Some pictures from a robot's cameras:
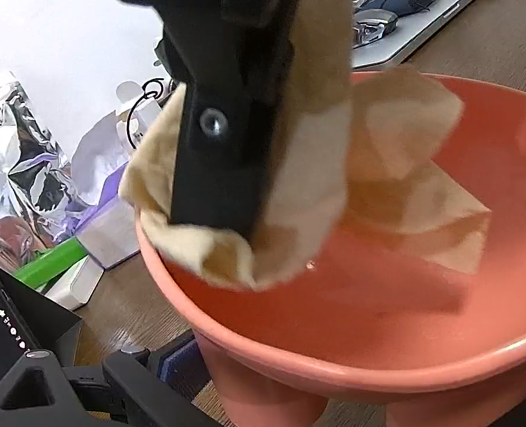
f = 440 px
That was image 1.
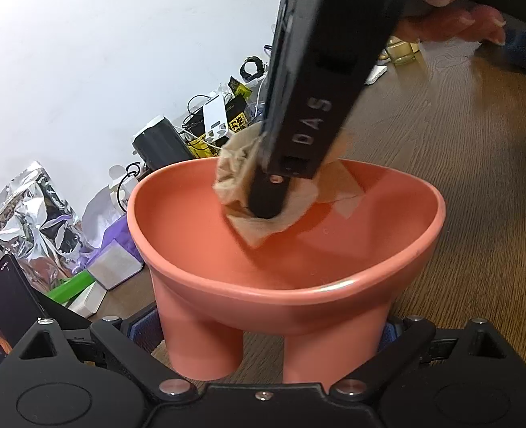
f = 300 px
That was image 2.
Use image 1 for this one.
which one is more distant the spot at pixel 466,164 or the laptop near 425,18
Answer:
laptop near 425,18
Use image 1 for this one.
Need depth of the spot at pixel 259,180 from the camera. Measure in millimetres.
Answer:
85
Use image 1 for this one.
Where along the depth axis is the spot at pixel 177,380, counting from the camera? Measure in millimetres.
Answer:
107
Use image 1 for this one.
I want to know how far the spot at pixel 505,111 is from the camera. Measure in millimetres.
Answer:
134
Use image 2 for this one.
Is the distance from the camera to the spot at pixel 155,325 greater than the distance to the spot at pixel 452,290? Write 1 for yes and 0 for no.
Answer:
0
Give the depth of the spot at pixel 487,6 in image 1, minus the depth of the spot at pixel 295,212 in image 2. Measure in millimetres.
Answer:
338
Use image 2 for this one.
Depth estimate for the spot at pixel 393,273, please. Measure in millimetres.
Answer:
80
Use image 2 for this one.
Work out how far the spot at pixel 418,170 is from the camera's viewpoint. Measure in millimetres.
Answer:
270
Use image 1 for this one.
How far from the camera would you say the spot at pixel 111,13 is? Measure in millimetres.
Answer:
660
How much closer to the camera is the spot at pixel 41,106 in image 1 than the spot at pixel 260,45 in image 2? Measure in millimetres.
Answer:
297
